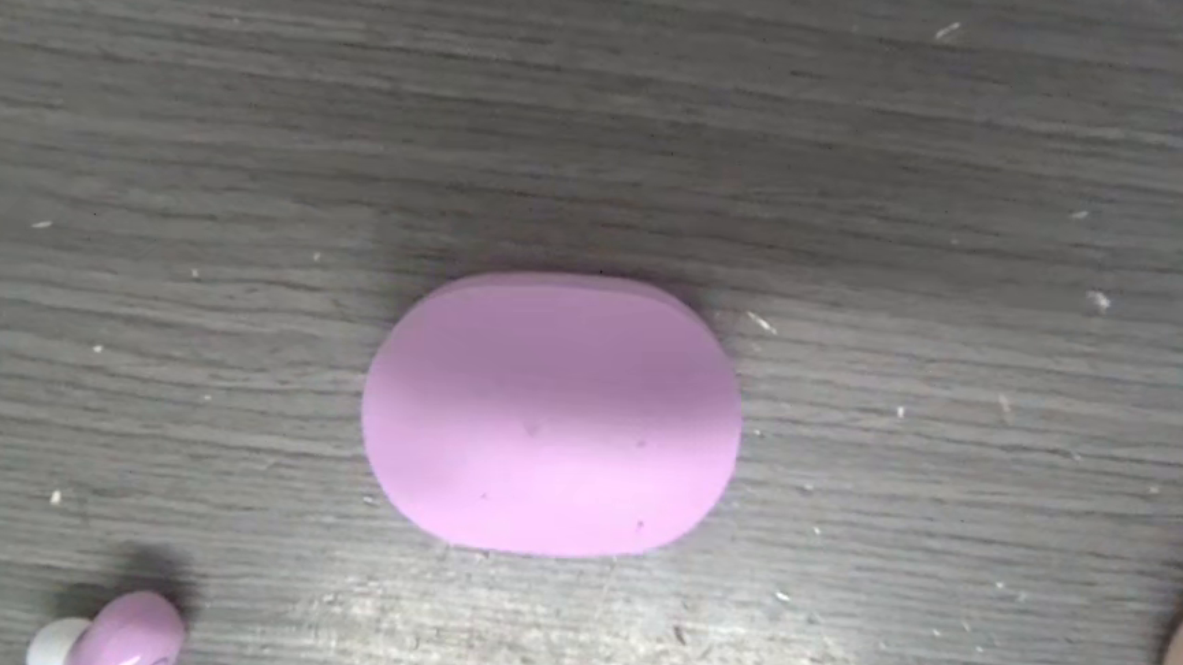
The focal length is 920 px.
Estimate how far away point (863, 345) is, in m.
0.17
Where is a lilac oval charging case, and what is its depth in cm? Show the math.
Location: (554, 396)
Edges: (363, 415), (740, 415)
Size in the image = 740 - 363 = 377 px
Real size ≈ 5.8 cm
Distance = focal length * real size / size in the image = 920 * 5.8 / 377 = 14.2 cm
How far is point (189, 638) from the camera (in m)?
0.17
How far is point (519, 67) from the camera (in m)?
0.16
